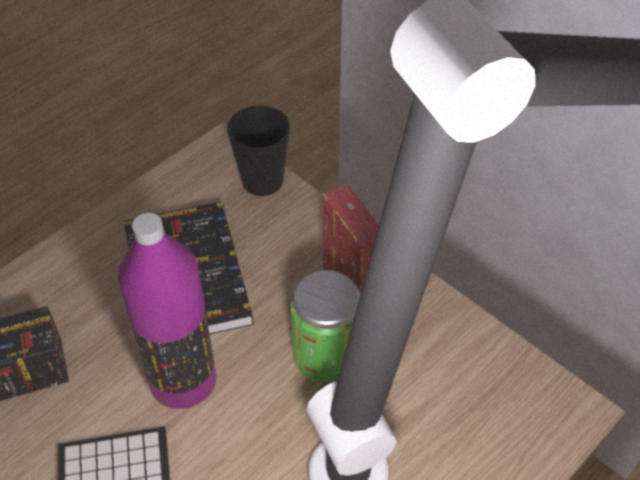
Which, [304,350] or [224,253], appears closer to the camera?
[304,350]

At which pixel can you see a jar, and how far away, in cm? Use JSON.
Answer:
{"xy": [322, 323], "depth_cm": 106.2}

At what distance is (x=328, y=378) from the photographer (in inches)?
45.34

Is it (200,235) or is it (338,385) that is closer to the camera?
(338,385)

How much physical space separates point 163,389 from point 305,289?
216 mm

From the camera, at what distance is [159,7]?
2.74m

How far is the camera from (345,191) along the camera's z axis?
1.15m

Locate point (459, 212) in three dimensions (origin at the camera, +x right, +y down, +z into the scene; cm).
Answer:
(25.8, -5.1, 166.2)

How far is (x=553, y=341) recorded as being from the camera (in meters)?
1.68

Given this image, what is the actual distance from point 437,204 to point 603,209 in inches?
30.63

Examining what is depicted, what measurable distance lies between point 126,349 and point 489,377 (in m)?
0.48

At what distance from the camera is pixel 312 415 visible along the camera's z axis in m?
0.97

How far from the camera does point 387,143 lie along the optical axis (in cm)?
170.2

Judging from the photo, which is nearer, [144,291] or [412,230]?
[412,230]

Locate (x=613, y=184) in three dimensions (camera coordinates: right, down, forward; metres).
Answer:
(0.439, -0.083, 1.344)

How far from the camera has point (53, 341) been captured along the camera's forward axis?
3.655 ft

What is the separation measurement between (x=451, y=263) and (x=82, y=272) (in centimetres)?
77.8

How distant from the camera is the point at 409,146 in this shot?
66.9 centimetres
